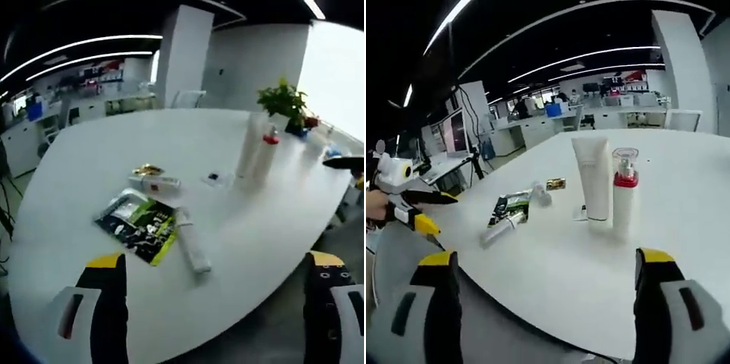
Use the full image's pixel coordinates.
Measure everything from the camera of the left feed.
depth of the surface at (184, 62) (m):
2.245
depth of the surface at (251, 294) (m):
0.172
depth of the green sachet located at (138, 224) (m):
0.277
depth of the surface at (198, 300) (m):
0.172
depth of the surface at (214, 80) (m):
2.942
